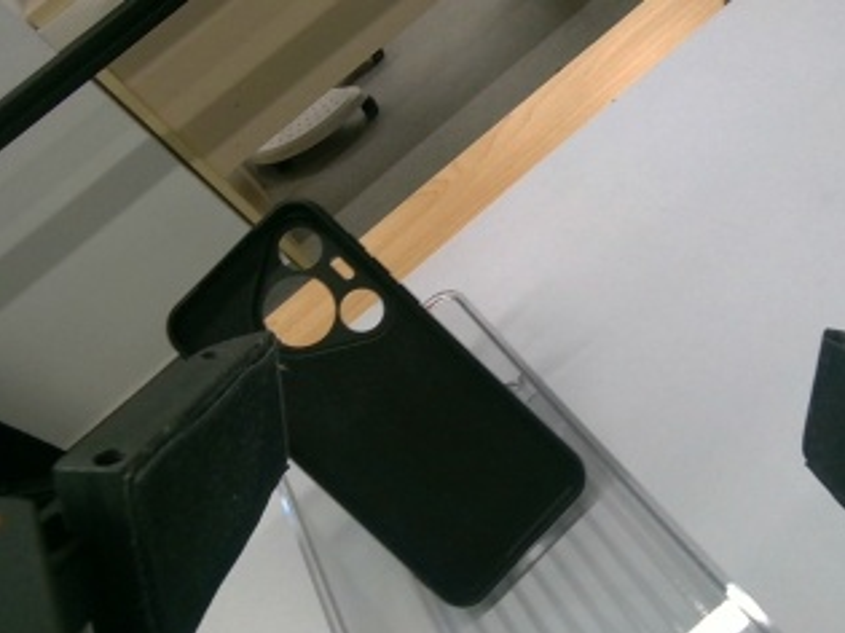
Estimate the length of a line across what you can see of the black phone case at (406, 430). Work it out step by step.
Physical span ≈ 16.6 cm
Opposite edges: (228, 257), (527, 547)
Apparent span = √((527 − 228)² + (547 − 257)²) = 417 px
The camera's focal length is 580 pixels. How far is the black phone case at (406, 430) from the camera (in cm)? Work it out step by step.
Distance from the camera = focal length × physical span / apparent span = 580 × 16.6 / 417 = 23.1 cm
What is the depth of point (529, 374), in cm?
28.5
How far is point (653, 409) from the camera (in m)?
0.250
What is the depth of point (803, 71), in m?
0.319
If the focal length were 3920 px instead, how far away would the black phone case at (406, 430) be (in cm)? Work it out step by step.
Distance from the camera = focal length × physical span / apparent span = 3920 × 16.6 / 417 = 156.0 cm
